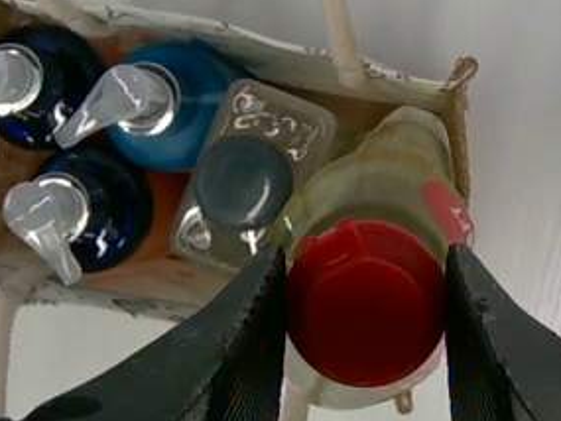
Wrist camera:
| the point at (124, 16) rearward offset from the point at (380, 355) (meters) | 0.190 |
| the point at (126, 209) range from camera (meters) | 0.339 |
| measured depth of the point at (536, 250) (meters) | 0.439 |
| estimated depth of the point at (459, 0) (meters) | 0.440 |
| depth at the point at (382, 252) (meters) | 0.131 |
